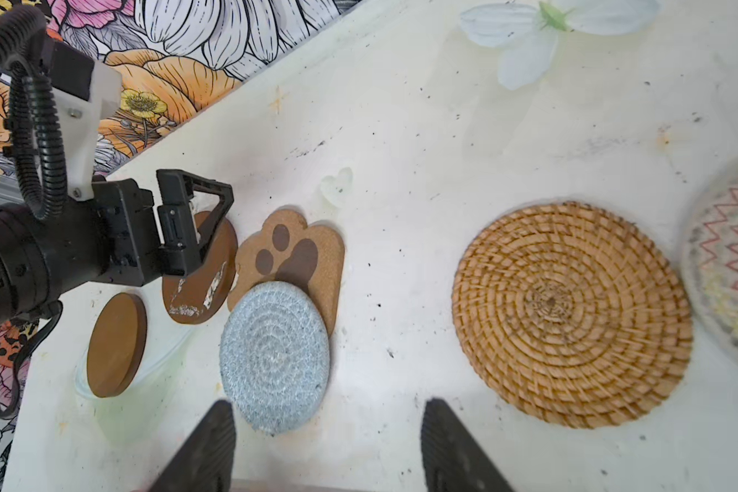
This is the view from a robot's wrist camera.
Is the arm lined up on the paw-print coaster at pixel (295, 254), give or take 0.05 m? (yes/no)
Answer:
No
L/R offset to the rattan coaster at pixel (571, 314) from the tips? Measure in m. Use a full sentence.
Answer:
Relative to the jaws, the side-to-side position of the rattan coaster at pixel (571, 314) is 0.130 m to the right.
How far left or right of the fingertips is the grey-blue coaster at pixel (273, 344)? Measure in m. Use a full sentence.
Answer:
The side offset from the fingertips to the grey-blue coaster at pixel (273, 344) works out to 0.039 m to the left.
Would a 0.06 m advance of the TCP along its approach vector fall short of the rattan coaster at pixel (571, 314)? (yes/no)
Answer:
Yes
